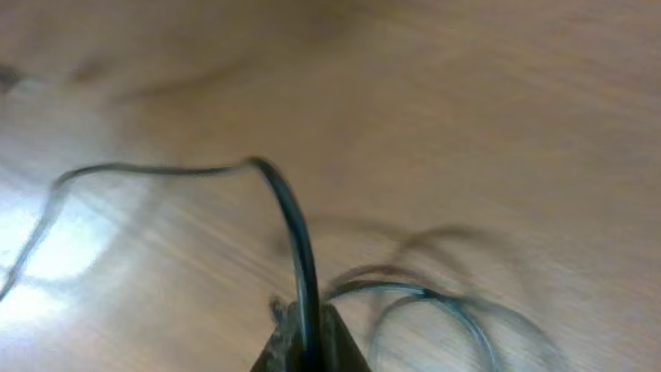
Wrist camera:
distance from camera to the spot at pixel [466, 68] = 21.6 cm
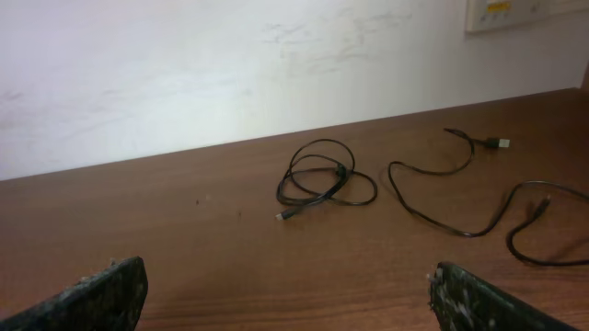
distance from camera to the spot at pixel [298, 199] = 41.6 cm
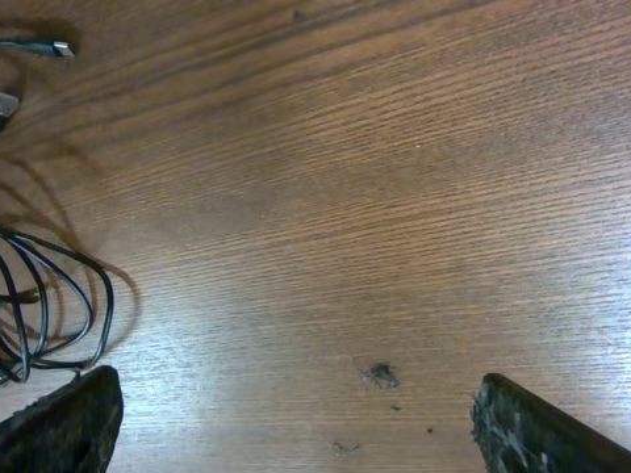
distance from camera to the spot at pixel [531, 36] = 15.6 cm
